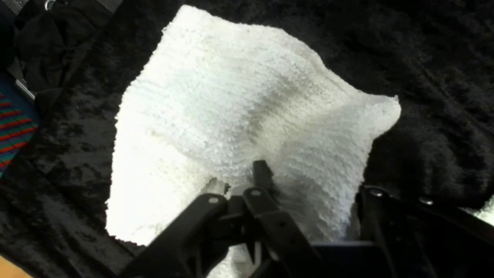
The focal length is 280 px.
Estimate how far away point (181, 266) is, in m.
0.09
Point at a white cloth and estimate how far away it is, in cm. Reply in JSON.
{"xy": [216, 96], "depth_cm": 14.7}
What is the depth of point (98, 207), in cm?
21.3
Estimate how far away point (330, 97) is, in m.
0.15
